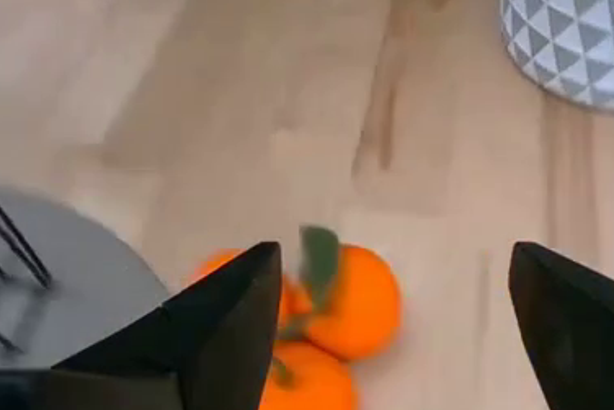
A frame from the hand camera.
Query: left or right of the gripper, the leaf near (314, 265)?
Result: Left
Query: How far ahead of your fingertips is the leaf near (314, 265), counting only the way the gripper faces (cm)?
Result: 9.6 cm
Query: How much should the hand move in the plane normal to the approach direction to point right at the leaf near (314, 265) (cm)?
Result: Left 2.2 cm, then down 5.1 cm
